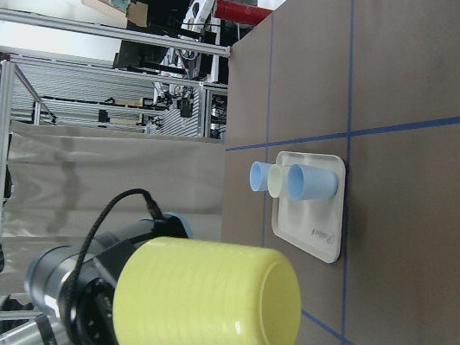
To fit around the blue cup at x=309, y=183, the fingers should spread 6.2 centimetres.
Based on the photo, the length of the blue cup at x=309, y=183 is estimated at 10.1 centimetres.
